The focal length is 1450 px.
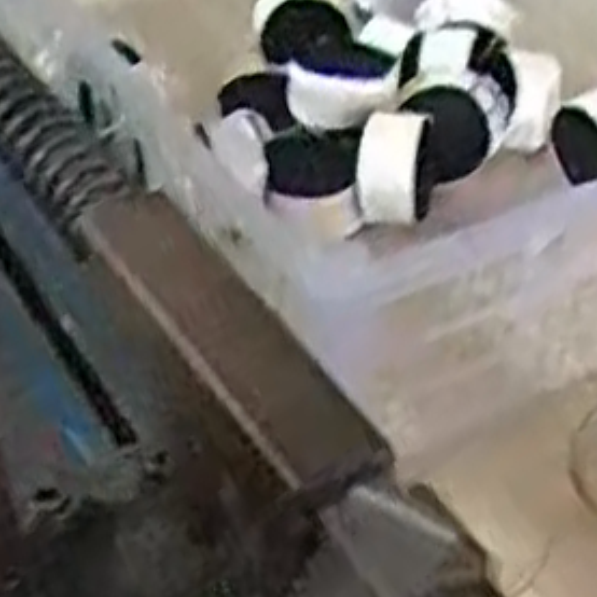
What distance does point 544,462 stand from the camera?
1.950 feet

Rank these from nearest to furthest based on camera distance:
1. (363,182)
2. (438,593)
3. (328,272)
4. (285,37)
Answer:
(438,593)
(328,272)
(363,182)
(285,37)

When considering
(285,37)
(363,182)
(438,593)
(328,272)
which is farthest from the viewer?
(285,37)

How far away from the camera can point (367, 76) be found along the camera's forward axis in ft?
2.209

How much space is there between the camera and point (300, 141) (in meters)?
0.657

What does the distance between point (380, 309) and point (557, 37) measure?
0.281 metres

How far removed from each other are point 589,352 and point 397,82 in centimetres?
16.5

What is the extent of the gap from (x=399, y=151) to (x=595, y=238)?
5.26 inches

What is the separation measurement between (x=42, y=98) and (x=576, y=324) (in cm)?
27.1

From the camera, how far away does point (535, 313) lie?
1.779ft

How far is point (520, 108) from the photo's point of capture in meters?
0.682

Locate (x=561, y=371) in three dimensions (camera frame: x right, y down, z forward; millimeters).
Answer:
(107, 30, 587)

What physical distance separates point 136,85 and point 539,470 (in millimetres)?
253

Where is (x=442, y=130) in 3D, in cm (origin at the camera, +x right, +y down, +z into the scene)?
(6.5, -7.5, 65.6)

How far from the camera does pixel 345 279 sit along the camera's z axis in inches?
19.37

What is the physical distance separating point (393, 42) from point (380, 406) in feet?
0.769

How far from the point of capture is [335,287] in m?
0.491

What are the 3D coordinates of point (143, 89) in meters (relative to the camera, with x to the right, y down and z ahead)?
(-0.071, -0.095, 0.668)

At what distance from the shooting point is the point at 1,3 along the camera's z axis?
77.0 centimetres

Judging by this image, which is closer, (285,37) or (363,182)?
(363,182)

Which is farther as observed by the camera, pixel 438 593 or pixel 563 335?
pixel 563 335

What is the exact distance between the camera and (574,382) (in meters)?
0.596

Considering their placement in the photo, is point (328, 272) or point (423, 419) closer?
point (328, 272)
